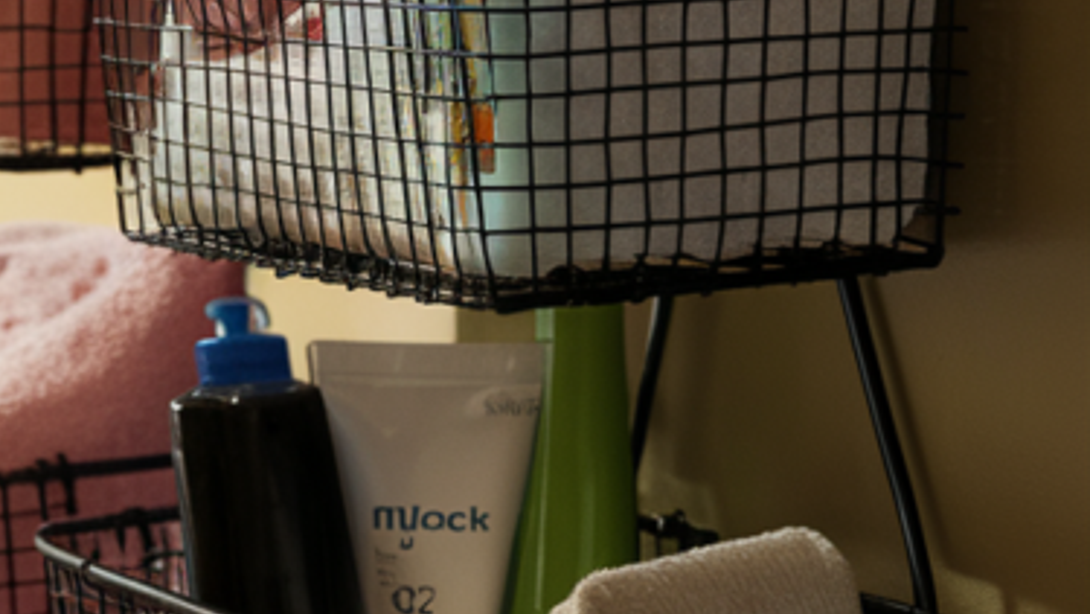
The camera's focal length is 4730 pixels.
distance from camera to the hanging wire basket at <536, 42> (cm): 153.1
